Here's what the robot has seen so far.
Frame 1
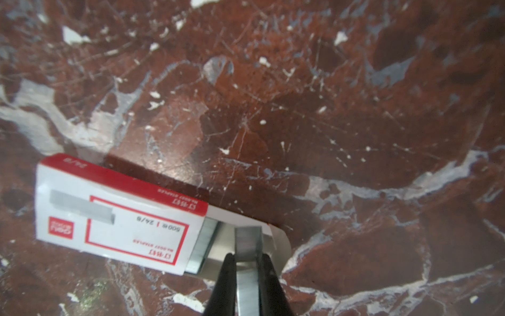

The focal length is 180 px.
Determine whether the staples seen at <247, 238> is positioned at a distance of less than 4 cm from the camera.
no
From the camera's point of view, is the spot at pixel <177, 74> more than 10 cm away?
no
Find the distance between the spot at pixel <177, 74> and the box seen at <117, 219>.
approx. 6.5 cm
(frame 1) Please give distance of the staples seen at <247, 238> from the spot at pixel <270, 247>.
approx. 1.4 cm
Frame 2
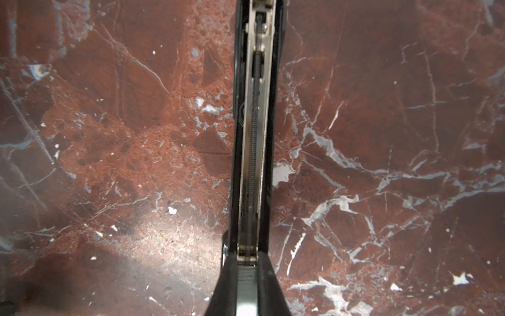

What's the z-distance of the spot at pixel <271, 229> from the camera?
approx. 13.0 cm
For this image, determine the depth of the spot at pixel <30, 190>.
approx. 11.8 cm
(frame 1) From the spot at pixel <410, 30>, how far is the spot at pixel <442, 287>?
approx. 15.8 cm
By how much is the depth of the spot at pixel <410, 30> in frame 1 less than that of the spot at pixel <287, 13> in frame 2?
5.1 cm
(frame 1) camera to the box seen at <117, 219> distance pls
approx. 7.8 cm
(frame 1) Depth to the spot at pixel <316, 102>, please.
approx. 7.8 cm
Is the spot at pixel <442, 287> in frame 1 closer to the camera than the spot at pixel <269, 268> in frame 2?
no
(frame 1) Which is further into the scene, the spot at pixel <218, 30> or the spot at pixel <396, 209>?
the spot at pixel <396, 209>
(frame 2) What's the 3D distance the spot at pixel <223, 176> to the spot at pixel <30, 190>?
approx. 13.3 cm
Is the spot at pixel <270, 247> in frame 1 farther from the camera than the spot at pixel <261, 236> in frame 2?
no
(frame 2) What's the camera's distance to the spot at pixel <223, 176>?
approx. 12.5 cm
